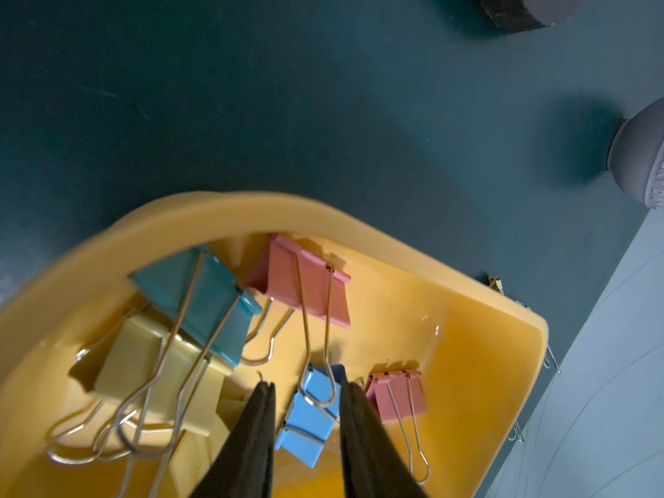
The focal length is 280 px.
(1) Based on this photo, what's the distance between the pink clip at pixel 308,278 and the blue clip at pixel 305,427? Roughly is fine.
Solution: 9 cm
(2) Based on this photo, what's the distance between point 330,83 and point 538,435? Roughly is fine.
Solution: 66 cm
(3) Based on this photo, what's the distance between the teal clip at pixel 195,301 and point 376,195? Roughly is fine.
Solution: 10 cm
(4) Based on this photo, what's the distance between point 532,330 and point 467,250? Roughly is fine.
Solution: 7 cm
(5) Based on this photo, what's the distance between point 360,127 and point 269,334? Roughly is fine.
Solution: 10 cm
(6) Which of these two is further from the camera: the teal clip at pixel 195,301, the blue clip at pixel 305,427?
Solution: the blue clip
